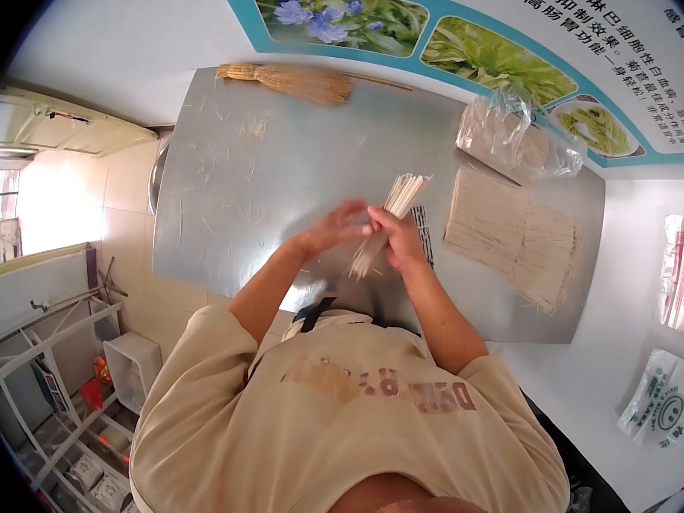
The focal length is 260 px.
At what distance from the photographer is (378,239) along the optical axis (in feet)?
1.651

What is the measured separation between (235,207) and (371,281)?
474 millimetres

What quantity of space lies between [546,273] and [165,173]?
1.280 metres

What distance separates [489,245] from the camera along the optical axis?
2.158 ft

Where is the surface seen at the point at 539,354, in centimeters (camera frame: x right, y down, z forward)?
(88.1, 44.5, 87.7)

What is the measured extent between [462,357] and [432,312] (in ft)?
0.317

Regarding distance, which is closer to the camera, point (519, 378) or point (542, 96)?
point (542, 96)

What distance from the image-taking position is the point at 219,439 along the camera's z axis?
6.64 inches

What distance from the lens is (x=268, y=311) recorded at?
0.434 m

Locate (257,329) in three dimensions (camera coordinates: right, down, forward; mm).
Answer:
(-147, 124, 424)

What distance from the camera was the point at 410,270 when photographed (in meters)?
0.443

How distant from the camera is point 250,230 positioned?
0.687 meters

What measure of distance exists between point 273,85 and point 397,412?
0.776 m

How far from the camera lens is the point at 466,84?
499mm

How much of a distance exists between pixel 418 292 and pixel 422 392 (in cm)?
17.9

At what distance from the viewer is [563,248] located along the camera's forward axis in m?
0.665

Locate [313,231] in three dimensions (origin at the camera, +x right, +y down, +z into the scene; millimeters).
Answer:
(-48, -42, 441)

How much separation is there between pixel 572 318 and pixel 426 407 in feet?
3.021

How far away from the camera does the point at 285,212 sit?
0.695 meters
